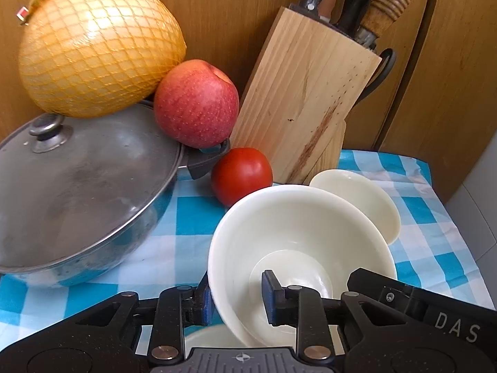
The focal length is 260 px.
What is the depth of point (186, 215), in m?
0.28
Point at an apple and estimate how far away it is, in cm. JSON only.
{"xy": [197, 103], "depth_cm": 19.6}
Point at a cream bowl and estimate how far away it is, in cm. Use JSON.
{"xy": [299, 231], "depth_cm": 17.1}
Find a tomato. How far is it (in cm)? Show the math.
Location: (242, 174)
Opposite edges: (212, 187), (267, 159)
Size in the image = sqrt((267 - 212)^2 + (187 - 159)^2) = 62 px
True size: about 6.8 cm
Depth = focal length * true size / size in the image = 260 * 6.8 / 62 = 28.5 cm
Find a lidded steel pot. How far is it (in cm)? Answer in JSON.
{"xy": [67, 193], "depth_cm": 16.6}
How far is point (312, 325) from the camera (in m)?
0.07
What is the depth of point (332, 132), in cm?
27.3
